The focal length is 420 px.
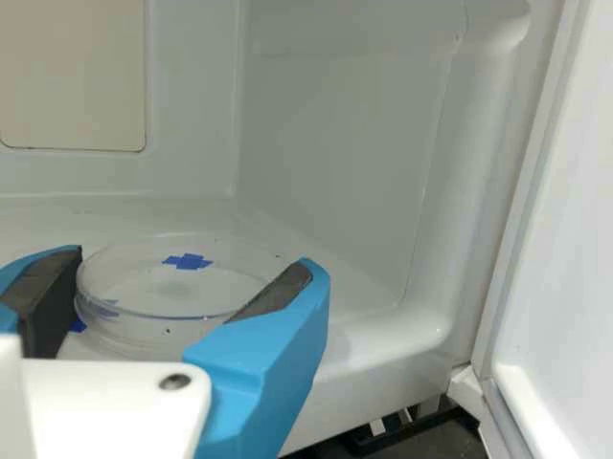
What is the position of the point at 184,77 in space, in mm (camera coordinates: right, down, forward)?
(-113, -136, 377)

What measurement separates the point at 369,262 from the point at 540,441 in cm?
13.0

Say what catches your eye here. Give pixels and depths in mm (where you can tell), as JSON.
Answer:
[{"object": "petri dish", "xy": [173, 304]}, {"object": "incubator wall", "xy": [345, 163], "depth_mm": 268}, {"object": "screw", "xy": [174, 382], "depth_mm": 67}]

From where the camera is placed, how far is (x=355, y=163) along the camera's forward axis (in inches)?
10.17

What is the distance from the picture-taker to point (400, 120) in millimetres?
223

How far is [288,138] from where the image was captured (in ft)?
1.078

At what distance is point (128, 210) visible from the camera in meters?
0.350

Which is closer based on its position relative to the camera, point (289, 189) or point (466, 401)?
point (466, 401)

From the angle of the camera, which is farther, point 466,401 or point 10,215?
point 10,215

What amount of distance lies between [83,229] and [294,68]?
19.6 cm

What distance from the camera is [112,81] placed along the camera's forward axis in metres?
0.356

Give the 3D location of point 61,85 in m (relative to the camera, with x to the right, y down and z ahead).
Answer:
(-0.201, -0.117, 0.342)

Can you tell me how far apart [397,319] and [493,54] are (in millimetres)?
126

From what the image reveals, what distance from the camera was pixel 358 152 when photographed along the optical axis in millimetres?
255

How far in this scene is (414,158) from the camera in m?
0.215

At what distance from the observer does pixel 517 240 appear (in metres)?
0.162

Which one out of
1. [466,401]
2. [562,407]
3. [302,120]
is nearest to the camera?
[562,407]

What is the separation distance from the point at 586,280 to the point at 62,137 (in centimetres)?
37.8
